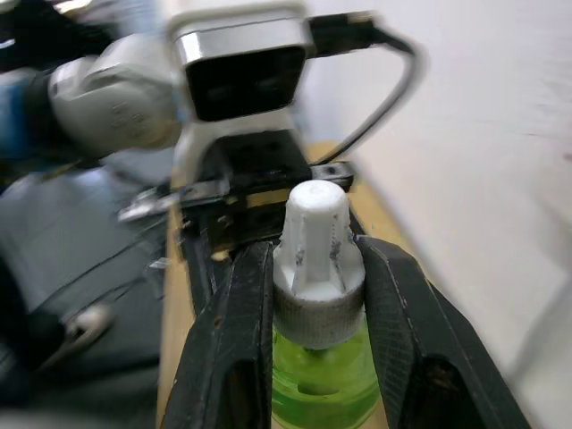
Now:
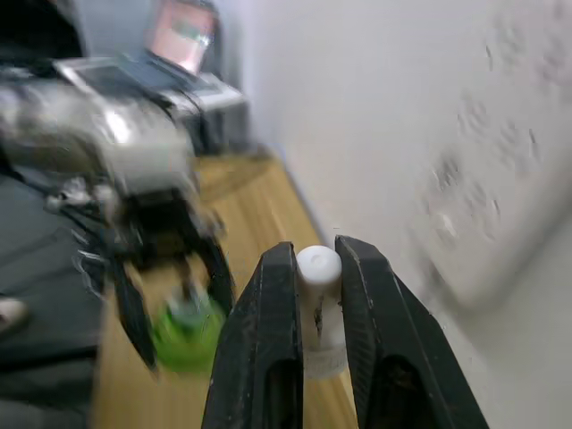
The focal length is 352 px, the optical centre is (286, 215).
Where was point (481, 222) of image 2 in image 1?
out of view
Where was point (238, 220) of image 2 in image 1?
hidden
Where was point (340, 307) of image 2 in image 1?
on the gripper
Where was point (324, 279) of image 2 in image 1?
moved
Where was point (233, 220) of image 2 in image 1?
hidden
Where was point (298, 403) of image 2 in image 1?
on the gripper
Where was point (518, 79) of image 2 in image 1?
out of view
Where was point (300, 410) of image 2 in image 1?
on the gripper
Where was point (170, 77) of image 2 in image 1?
hidden
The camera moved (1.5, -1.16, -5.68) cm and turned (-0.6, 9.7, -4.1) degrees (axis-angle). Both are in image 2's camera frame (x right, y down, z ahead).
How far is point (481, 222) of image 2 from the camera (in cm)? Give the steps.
Match in image 1: out of view, so can't triangulate
Depth ~ 22.4 cm
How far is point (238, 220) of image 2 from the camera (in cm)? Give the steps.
Match in image 1: hidden, so can't triangulate
Depth ~ 52.3 cm
